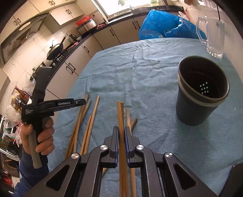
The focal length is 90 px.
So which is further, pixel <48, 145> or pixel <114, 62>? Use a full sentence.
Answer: Of pixel <48, 145> and pixel <114, 62>, the more distant from the viewpoint is pixel <114, 62>.
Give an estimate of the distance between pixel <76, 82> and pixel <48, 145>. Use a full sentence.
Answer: The segment joining pixel <76, 82> and pixel <48, 145> has a length of 33.9 cm.
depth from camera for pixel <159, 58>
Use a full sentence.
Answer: Pixel <159, 58> lies at roughly 26.0 cm from the camera.
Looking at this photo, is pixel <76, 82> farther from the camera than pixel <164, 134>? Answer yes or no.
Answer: Yes
